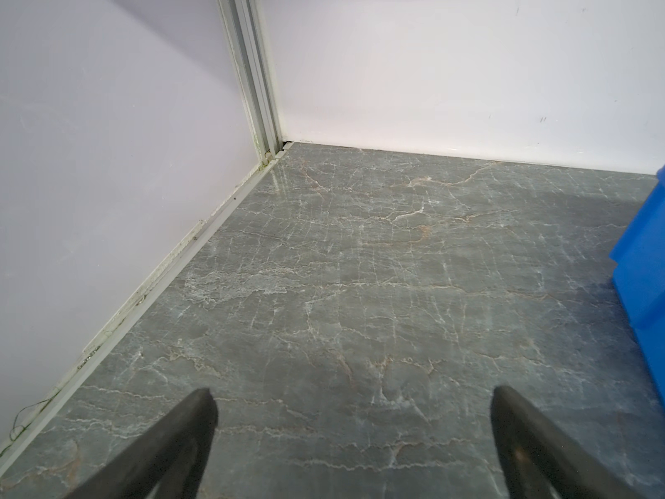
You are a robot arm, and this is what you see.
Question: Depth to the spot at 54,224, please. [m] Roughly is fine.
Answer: ~0.24 metres.

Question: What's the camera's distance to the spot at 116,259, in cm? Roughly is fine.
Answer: ~29 centimetres.

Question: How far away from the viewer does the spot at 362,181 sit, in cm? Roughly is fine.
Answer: ~36 centimetres.

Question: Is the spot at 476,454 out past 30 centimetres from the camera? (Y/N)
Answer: N.

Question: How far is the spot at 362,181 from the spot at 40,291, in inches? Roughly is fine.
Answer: ~13 inches.

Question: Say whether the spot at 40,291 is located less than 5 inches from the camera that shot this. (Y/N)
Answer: N.

